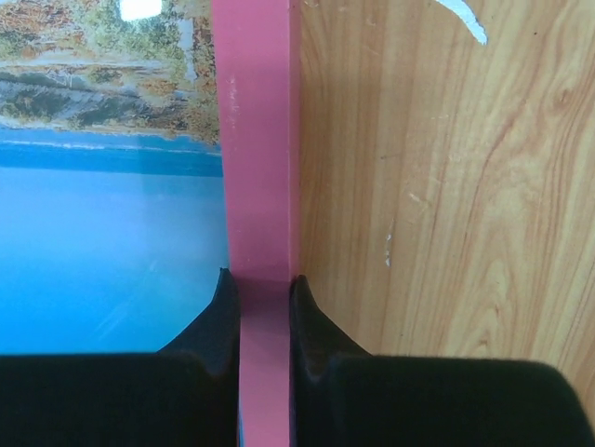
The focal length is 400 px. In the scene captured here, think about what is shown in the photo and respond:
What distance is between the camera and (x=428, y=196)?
13.4 cm

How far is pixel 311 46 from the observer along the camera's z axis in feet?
0.392

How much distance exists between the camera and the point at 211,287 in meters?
0.147

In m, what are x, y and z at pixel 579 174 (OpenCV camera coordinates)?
(0.084, -0.015, 0.124)

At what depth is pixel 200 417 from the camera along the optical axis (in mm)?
46

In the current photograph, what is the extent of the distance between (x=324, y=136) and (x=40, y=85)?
9.3 centimetres

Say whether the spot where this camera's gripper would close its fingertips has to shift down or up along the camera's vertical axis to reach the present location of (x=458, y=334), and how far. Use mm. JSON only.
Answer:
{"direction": "down", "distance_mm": 22}

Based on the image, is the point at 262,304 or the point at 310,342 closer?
the point at 310,342

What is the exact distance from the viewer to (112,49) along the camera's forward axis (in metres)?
0.117

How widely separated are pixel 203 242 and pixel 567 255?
0.121m

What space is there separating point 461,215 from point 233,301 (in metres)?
0.079

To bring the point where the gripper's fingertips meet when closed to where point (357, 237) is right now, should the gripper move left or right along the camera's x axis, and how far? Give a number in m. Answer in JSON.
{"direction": "right", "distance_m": 0.031}

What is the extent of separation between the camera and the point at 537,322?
0.481ft

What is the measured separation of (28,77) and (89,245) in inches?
2.38

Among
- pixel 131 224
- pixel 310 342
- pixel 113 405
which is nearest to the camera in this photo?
pixel 113 405

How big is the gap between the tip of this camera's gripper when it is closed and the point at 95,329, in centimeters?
8.1

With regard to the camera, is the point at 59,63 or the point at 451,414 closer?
the point at 451,414

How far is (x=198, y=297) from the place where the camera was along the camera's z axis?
15.0cm

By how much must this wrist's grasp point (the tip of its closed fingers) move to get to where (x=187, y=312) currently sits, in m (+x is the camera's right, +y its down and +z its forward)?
(-0.033, 0.014, 0.005)

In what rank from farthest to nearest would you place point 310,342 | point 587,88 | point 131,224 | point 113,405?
point 131,224 > point 587,88 > point 310,342 > point 113,405

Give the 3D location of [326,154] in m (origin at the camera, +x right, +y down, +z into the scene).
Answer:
(0.009, -0.023, 0.132)

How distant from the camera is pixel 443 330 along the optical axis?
0.153m

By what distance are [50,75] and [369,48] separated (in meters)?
0.099

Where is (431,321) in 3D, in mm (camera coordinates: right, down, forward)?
(50, 37, 153)

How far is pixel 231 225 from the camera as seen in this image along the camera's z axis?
0.115m

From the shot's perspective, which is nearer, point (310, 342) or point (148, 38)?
point (310, 342)

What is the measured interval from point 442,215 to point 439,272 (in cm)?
2.2
